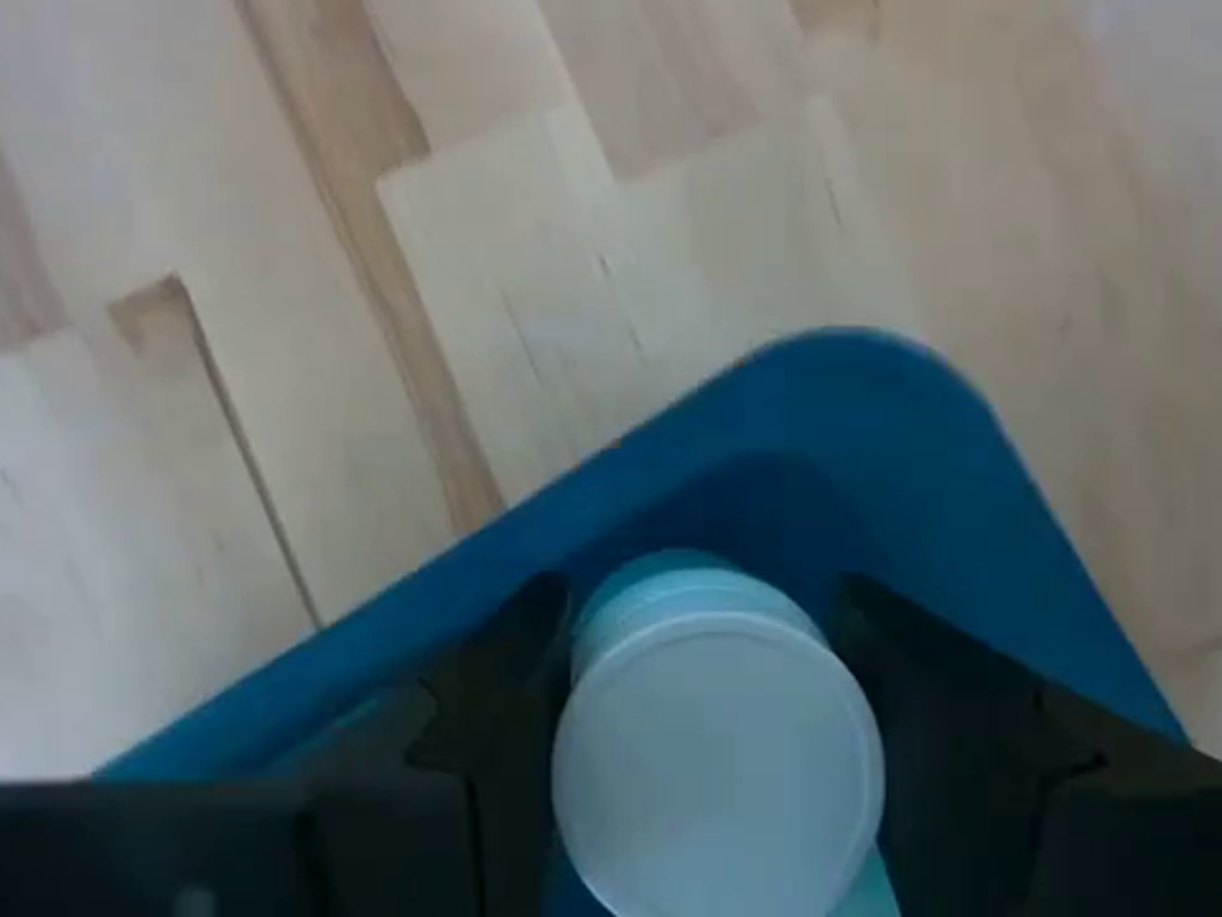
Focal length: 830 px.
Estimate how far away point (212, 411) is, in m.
0.17
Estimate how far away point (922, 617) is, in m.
0.09
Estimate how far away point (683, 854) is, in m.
0.08
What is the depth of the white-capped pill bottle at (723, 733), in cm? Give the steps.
Physical size ≈ 3.3 cm
Opposite edges: (556, 733), (879, 733)
Size in pixels = 879 - 556 = 323 px
Depth = focal length · physical size / size in pixels = 830 · 3.3 / 323 = 8.5 cm
